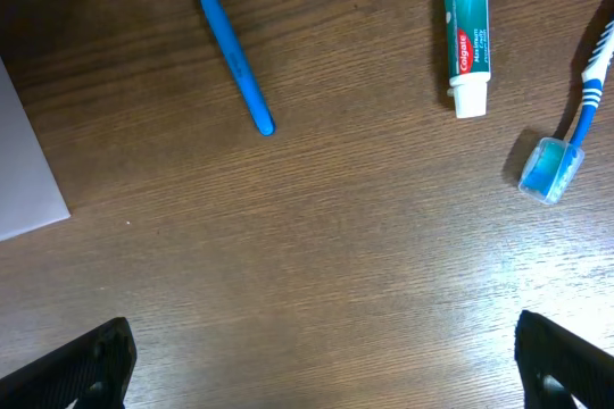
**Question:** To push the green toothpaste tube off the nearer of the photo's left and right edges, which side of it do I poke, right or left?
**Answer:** Left

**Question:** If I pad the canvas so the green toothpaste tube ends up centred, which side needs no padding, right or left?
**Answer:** Left

